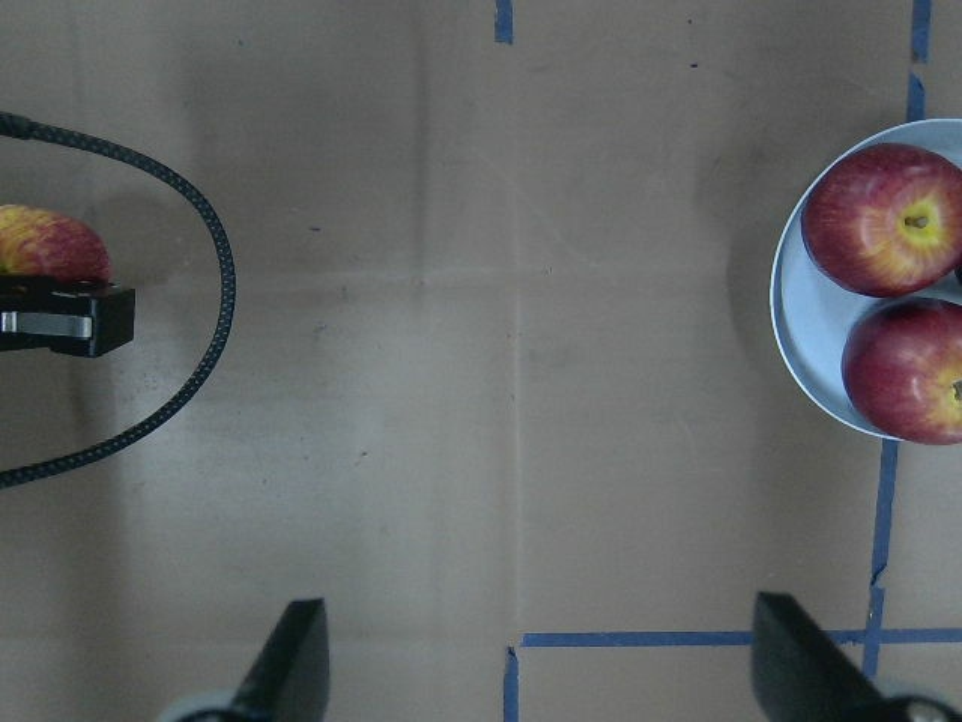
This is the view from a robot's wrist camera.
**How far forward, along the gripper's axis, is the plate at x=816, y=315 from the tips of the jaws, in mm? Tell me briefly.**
The approach depth from the fingertips to the plate at x=816, y=315 is about 253 mm.

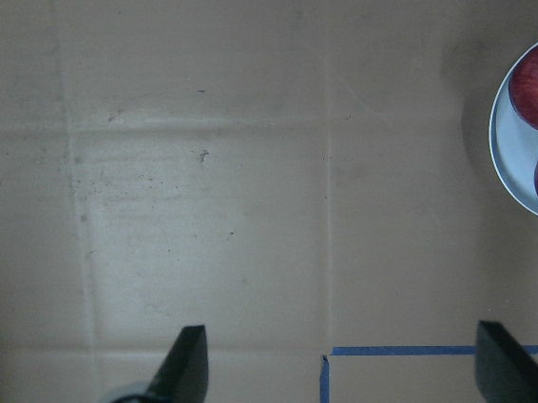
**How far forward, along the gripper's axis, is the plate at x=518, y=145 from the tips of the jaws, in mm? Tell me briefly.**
The approach depth from the fingertips to the plate at x=518, y=145 is about 253 mm.

